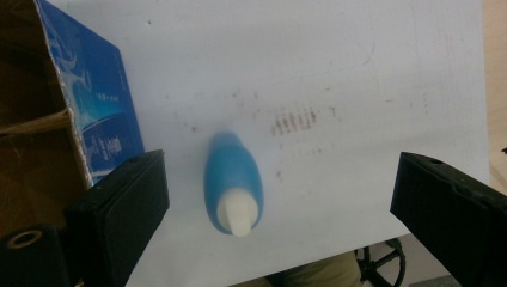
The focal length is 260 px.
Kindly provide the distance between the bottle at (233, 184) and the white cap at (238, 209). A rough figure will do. 1 in
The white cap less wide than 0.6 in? no
